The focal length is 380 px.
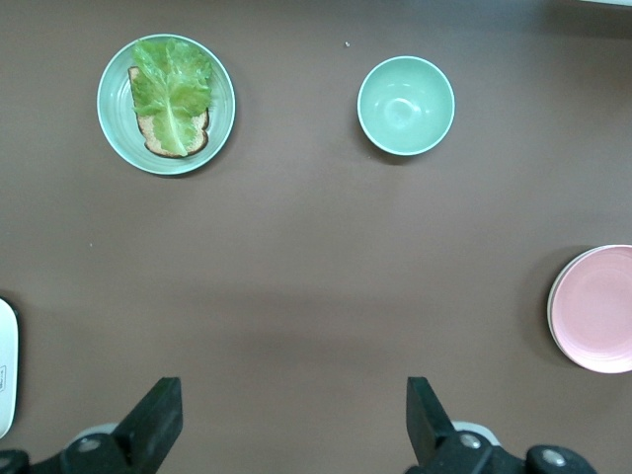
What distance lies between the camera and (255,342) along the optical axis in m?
0.60

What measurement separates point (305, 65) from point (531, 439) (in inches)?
26.93

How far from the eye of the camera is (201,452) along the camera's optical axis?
608mm

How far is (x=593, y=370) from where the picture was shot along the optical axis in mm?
572

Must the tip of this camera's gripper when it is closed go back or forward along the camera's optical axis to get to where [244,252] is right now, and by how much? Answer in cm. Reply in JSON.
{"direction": "forward", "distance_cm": 42.2}

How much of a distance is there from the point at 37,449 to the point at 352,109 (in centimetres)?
73.0

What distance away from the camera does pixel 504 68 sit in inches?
22.39

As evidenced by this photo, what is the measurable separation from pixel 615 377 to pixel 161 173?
0.77 meters

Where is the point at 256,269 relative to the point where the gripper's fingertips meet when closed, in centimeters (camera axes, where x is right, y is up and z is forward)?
(-8.6, 2.0, 42.4)

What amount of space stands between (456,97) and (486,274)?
273 millimetres

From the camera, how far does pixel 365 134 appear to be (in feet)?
1.89

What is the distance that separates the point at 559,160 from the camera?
1.898 feet

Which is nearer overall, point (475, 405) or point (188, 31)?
point (188, 31)

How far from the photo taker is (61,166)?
57.7cm

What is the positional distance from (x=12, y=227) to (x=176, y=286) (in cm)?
26.7

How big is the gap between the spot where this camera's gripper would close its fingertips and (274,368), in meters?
0.46

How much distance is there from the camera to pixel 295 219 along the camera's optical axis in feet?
1.91

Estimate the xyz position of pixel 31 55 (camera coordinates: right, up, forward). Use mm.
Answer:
(-428, 276, 566)

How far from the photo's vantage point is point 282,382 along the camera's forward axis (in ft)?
1.97

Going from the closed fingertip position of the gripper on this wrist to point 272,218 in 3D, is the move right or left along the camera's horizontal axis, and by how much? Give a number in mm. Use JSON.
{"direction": "left", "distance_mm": 61}

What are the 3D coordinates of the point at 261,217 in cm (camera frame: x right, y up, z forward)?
(-8.8, 3.6, 58.3)

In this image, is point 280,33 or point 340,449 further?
point 340,449

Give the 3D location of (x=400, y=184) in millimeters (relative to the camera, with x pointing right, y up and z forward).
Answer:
(123, 87, 580)

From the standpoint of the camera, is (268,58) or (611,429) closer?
(268,58)

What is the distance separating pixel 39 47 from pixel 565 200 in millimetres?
826
